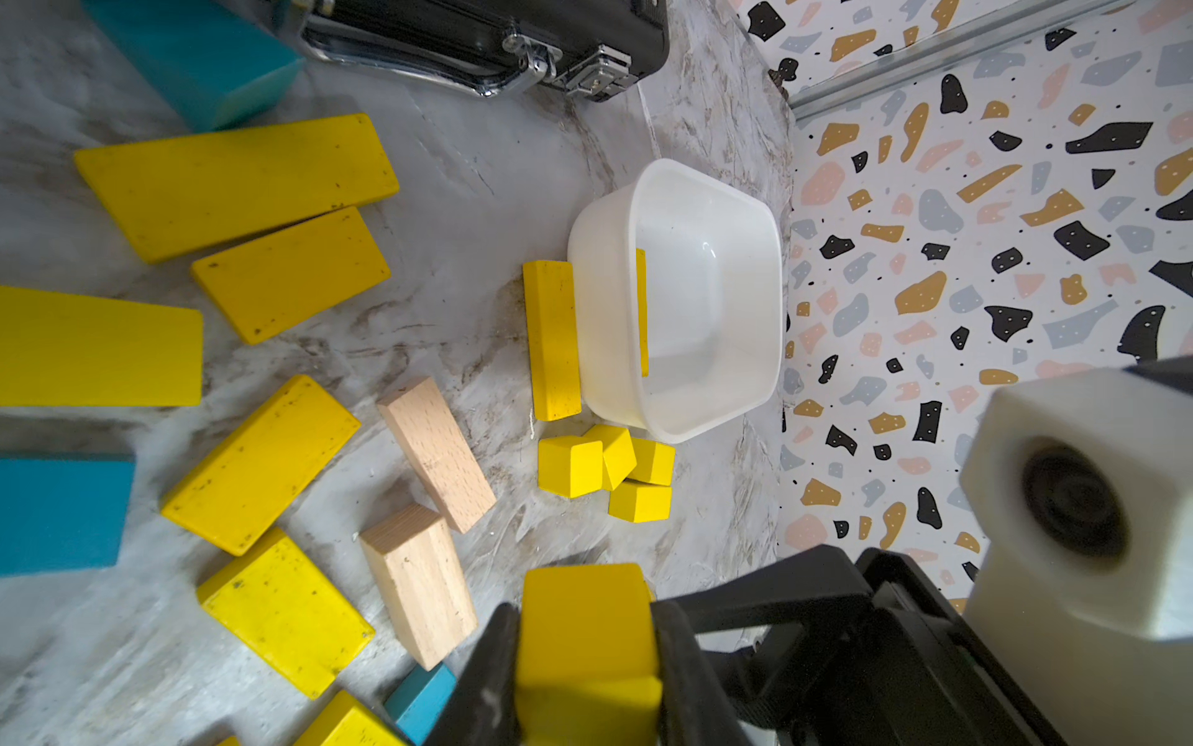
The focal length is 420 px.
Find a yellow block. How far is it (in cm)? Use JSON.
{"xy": [583, 618], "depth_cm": 8.8}
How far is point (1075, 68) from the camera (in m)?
0.476
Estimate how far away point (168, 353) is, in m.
0.132
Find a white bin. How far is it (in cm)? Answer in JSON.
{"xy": [709, 193], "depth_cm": 30.1}
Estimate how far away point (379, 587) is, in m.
0.190
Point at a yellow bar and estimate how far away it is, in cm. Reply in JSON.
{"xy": [549, 337], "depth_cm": 25.1}
